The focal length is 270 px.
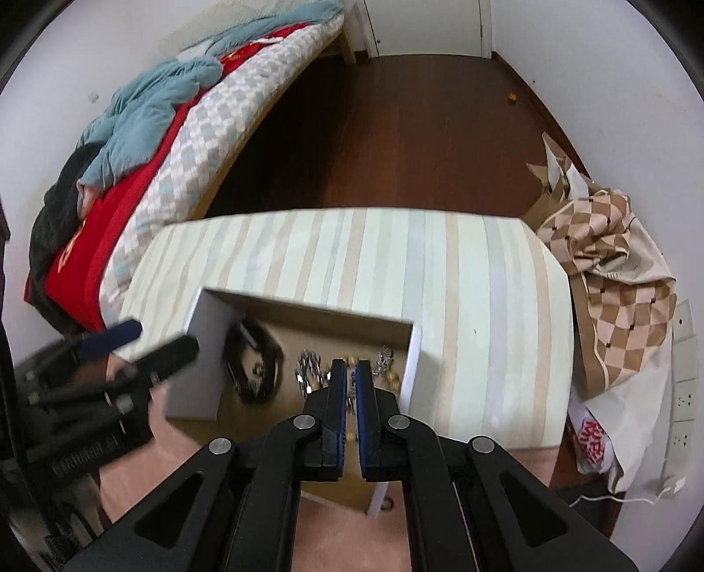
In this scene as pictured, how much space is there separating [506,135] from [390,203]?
2.178 feet

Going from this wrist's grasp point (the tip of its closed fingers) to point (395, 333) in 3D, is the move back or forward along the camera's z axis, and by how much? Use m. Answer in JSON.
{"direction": "forward", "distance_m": 0.055}

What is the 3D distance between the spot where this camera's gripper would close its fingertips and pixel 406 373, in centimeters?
3.4

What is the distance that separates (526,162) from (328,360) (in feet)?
3.529

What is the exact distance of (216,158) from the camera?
47.3cm

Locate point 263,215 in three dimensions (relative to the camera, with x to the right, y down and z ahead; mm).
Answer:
(-108, -105, 317)

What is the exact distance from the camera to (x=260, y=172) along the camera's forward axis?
1061 mm

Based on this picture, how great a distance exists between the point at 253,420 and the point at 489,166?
1.041 meters

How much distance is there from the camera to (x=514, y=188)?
30.03 inches

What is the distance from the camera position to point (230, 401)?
23.5 centimetres

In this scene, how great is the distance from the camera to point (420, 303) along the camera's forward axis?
230 mm

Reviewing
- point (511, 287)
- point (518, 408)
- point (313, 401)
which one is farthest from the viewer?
point (511, 287)

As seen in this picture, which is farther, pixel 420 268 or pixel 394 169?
pixel 394 169

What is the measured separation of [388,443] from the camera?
0.074 m

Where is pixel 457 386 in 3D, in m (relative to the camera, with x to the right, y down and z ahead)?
(0.086, 0.070, 0.197)

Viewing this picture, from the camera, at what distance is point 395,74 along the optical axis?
1.230m

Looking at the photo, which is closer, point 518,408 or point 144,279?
point 518,408

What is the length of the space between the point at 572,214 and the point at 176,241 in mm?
739

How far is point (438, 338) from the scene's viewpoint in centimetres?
21.6

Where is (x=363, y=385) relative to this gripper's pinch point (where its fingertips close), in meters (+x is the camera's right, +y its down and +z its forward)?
(0.004, -0.003, -0.029)

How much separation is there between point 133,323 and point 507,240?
33.2 cm

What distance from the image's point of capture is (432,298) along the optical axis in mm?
229

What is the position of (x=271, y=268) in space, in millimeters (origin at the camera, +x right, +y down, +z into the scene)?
(-84, -33, 282)

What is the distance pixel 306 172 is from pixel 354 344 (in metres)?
0.952

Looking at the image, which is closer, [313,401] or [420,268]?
[313,401]

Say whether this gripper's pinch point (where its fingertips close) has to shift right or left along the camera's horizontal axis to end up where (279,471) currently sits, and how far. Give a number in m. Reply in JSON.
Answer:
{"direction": "left", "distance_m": 0.019}

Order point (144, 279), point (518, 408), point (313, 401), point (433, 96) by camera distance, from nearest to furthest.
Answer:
point (313, 401) < point (518, 408) < point (144, 279) < point (433, 96)
